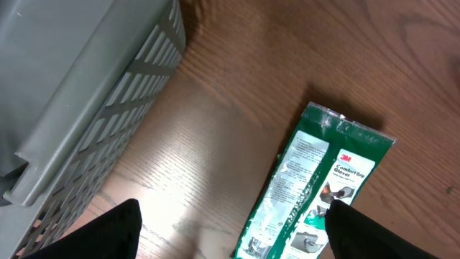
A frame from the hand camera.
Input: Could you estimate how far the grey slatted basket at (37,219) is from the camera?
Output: 17.4 cm
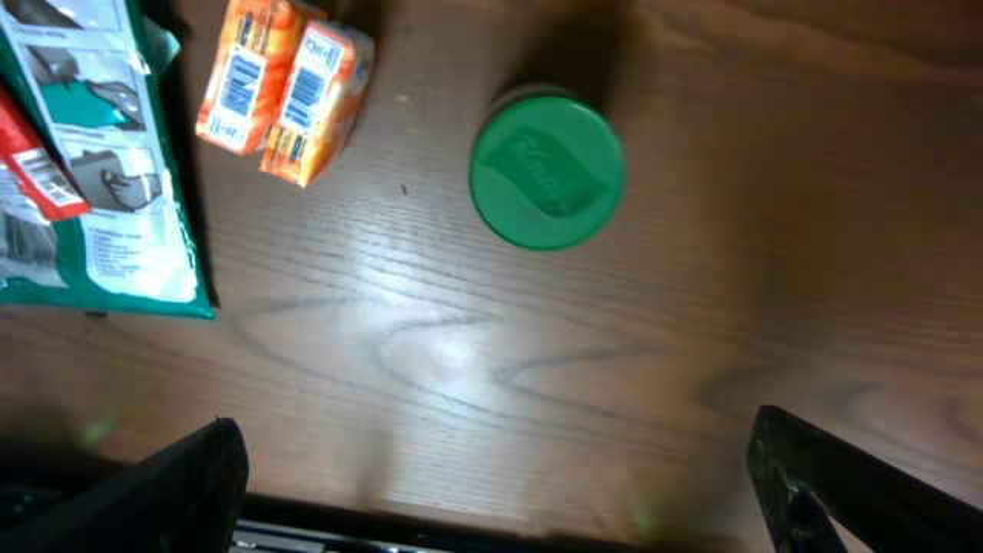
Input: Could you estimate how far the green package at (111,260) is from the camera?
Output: 29.8 cm
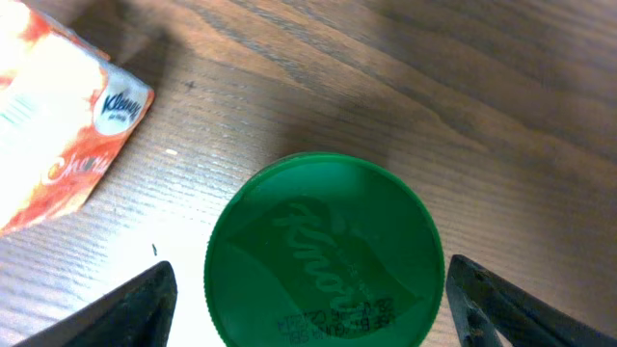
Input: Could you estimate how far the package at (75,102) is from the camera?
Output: 10.9 cm
